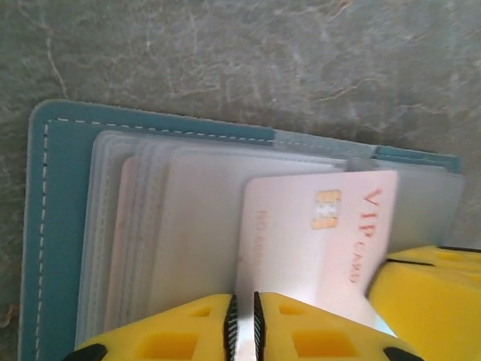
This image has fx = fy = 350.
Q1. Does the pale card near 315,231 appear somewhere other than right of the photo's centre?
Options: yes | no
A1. no

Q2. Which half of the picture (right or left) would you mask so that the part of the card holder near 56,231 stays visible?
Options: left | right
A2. right

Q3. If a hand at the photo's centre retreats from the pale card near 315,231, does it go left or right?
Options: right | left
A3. left

